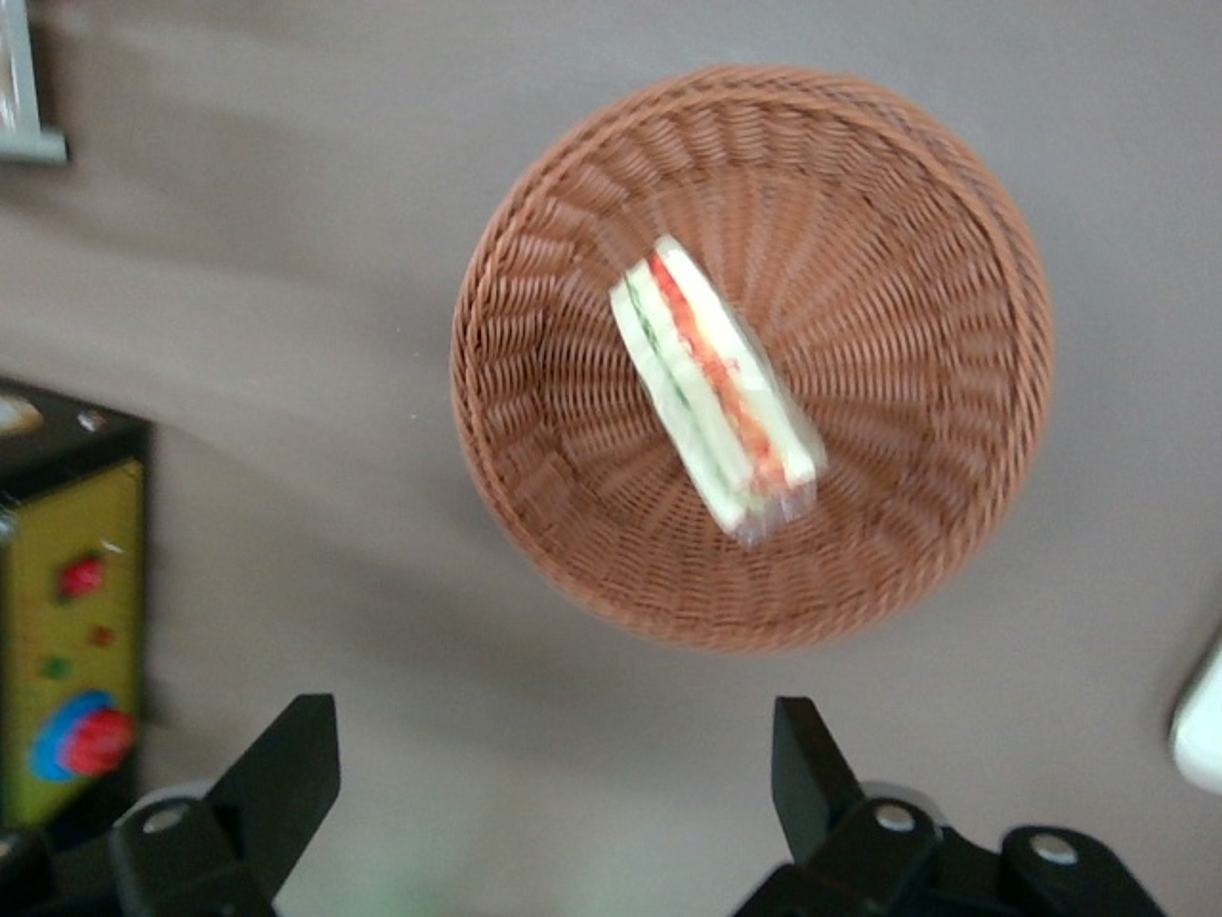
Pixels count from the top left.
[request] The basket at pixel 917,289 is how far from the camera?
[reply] 0.379 m or so.
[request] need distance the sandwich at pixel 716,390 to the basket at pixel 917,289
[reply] Around 0.137 m.
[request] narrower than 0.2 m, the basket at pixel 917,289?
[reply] no
